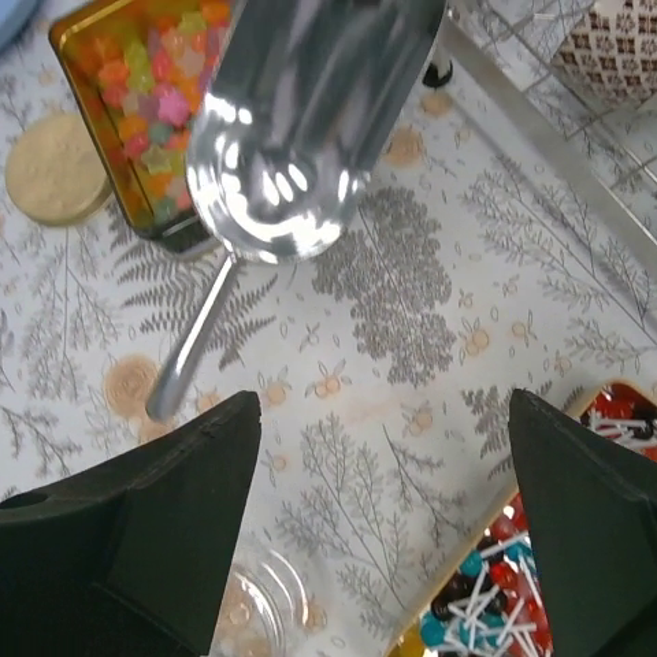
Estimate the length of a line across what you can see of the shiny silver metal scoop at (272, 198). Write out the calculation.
Real size ≈ 5.6 cm
Edge pixels: (186, 165), (344, 227)
Size in the image = sqrt((344 - 186)^2 + (227 - 165)^2) = 170 px
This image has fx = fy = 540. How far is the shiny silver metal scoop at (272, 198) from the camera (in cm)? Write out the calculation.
Distance = focal length * real size / size in the image = 540 * 5.6 / 170 = 17.8 cm
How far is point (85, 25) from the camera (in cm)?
35.5
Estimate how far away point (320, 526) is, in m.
0.32
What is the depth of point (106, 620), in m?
0.07
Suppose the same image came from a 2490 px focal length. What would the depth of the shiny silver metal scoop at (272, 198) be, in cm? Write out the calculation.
Distance = focal length * real size / size in the image = 2490 * 5.6 / 170 = 82.0 cm
